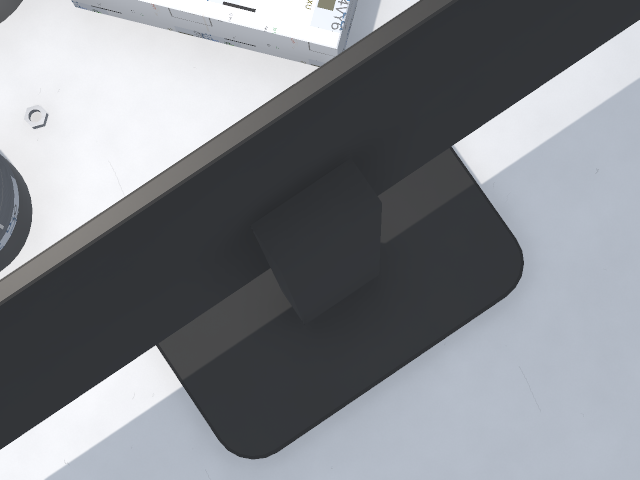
Query: What distance separates the nut at <31, 112> from the monitor at <305, 230>? [inches] Just the number.
Result: 13.9
Query: What depth would a depth sensor at the camera report for the monitor at <305, 230>? [inches] Just the number.
Result: 29.3
Query: I'd like the distance from the camera to pixel <174, 348>. [inches] Just the number.
Result: 39.7
Query: What depth would a depth sensor at the camera report for the nut at <31, 112>? [inches] Just the number.
Result: 40.9
Query: From where this photo was taken, how far away is pixel <595, 473>? [inches] Just the number.
Result: 39.4
Query: Farther one, pixel <263, 205> or pixel <122, 187>?
Result: pixel <122, 187>
